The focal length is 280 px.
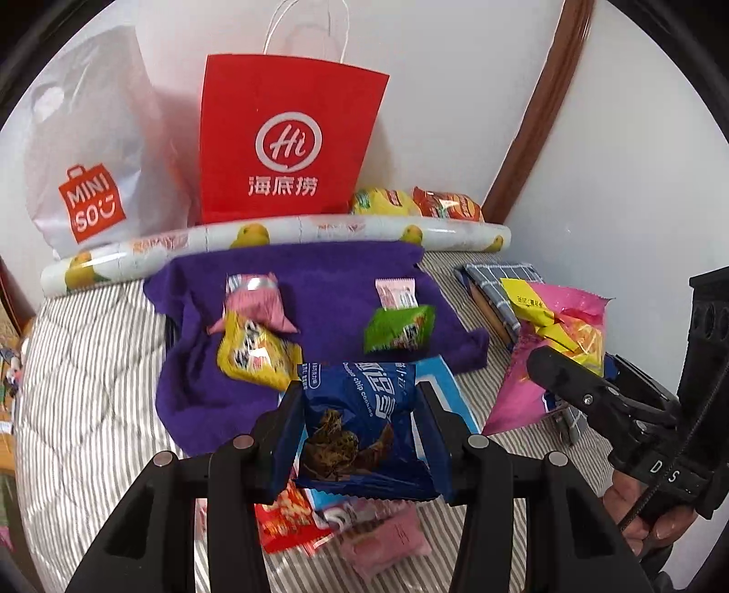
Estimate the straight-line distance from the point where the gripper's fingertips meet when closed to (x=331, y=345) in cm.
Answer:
17.8

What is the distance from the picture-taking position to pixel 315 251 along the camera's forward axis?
14.44 inches

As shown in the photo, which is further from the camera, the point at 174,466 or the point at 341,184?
the point at 341,184

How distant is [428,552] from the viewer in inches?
6.88

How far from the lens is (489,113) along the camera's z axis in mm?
470

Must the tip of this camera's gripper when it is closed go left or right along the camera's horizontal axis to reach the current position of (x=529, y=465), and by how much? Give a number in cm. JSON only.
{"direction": "right", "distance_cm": 5.3}

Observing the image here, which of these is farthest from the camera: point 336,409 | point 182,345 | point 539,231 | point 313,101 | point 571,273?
point 539,231

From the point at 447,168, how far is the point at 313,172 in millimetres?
380

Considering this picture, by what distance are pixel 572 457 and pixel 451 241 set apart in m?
0.424

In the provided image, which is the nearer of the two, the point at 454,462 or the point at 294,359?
the point at 454,462

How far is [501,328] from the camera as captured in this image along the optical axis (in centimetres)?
39.7

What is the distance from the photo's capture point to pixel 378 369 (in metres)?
0.117

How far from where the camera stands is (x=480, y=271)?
438 millimetres

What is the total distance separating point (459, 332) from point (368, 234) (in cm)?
19.0

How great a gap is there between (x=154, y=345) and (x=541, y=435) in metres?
0.489

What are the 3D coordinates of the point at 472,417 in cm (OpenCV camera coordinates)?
(10.2, 9.1, 22.9)

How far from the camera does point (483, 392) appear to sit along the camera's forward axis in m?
0.322

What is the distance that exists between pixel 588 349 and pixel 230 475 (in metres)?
0.170

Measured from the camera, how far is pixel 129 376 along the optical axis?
0.698ft

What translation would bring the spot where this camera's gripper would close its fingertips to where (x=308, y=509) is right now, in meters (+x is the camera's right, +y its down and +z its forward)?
(-0.038, 0.108, 0.039)

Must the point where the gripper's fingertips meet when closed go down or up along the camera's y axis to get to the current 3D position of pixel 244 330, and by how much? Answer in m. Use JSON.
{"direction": "up", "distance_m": 0.024}

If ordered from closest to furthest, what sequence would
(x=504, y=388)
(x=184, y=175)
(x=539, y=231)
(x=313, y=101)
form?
1. (x=504, y=388)
2. (x=313, y=101)
3. (x=184, y=175)
4. (x=539, y=231)

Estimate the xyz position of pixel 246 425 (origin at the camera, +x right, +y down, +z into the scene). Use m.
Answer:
(-0.092, 0.088, 0.203)

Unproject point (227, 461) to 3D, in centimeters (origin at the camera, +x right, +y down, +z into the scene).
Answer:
(-3.8, 4.1, 6.5)

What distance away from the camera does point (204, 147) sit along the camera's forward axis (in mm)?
254

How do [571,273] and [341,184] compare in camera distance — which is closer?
[341,184]

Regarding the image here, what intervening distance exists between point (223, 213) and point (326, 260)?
0.541 ft
